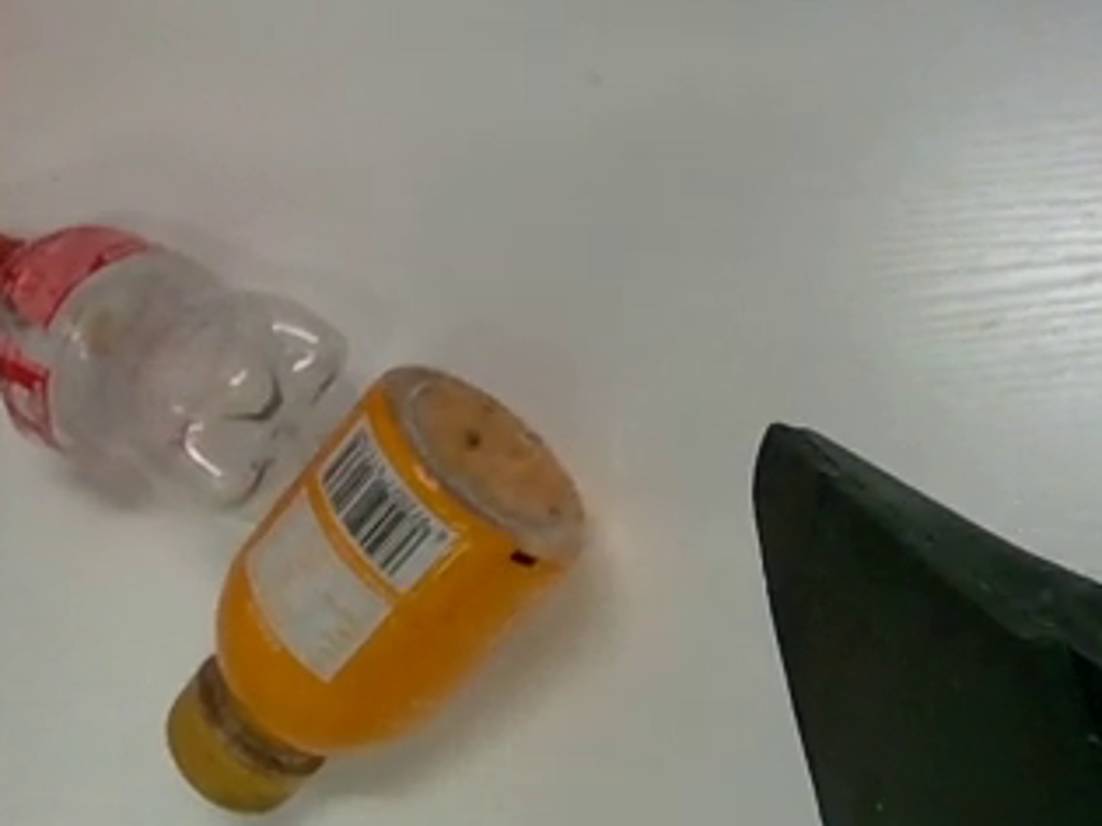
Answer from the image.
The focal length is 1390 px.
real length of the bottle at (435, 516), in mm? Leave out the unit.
123
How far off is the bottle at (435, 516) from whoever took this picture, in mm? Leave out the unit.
298
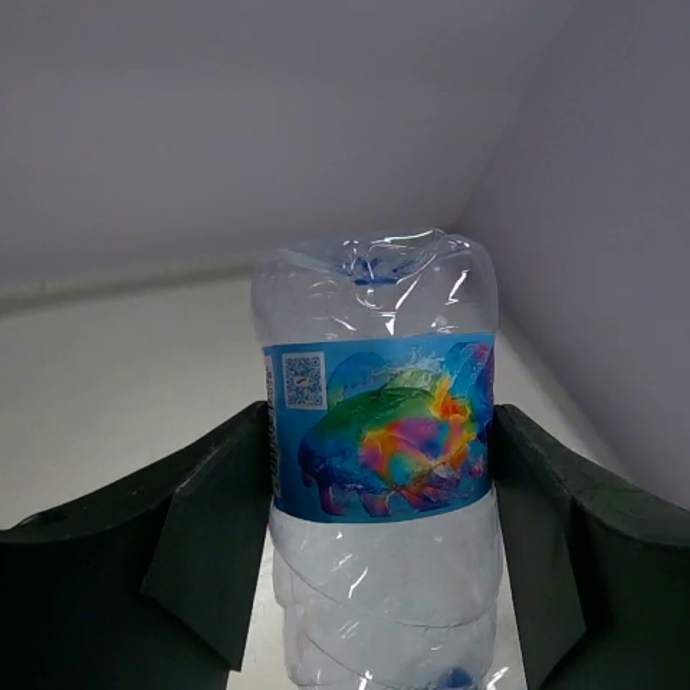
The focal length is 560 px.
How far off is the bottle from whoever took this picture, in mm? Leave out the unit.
120
